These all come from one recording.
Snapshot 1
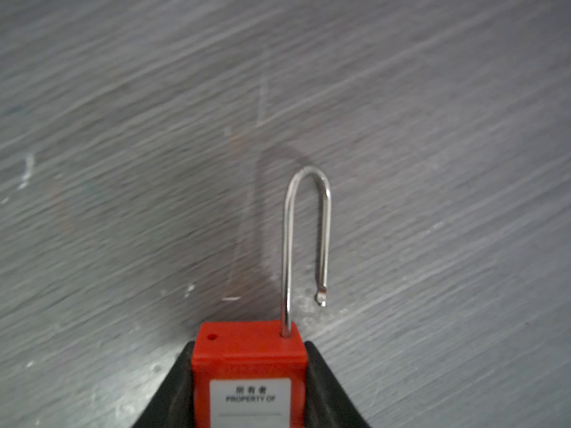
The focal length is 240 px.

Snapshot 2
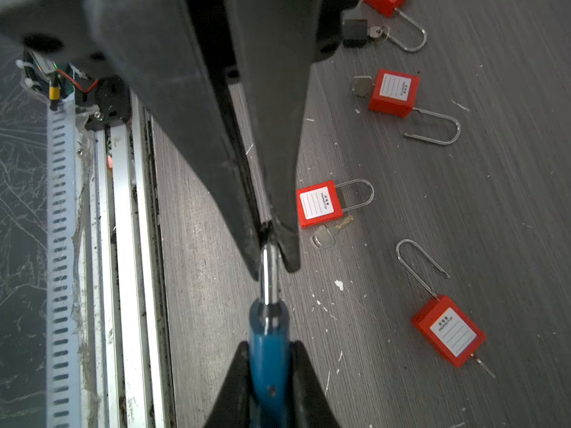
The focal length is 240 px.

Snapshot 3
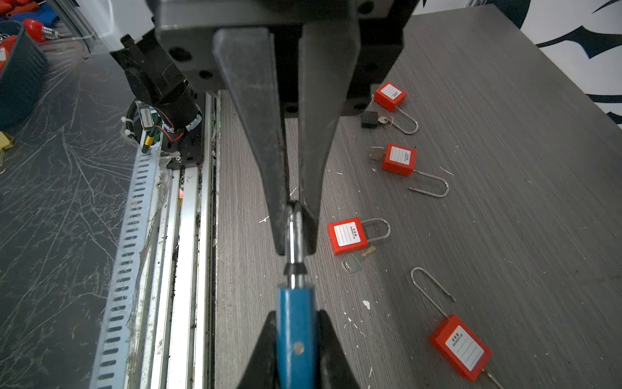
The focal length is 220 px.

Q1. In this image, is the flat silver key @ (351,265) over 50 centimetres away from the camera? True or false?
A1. False

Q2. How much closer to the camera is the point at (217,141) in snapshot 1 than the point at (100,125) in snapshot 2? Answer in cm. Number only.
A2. 20.6

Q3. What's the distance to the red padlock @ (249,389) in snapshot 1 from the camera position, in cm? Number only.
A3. 7.6

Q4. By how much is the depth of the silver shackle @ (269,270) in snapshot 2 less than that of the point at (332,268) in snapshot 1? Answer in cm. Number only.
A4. 3.7

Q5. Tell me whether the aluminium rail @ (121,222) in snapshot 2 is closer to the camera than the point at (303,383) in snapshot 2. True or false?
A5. False

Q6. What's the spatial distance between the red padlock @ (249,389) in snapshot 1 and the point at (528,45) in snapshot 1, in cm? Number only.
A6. 17.8

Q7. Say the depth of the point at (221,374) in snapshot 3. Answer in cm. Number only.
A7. 25.0

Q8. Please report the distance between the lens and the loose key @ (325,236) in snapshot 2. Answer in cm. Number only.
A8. 26.8

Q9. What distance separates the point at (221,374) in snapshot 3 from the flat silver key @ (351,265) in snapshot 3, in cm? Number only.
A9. 19.6

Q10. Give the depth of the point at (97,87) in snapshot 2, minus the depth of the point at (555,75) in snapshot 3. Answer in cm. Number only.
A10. -13.8

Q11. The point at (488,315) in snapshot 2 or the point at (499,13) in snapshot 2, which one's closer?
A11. point at (488,315) in snapshot 2

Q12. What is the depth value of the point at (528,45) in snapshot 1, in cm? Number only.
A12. 12.6

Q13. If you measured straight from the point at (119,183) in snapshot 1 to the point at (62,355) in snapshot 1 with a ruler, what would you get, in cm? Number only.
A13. 7.1

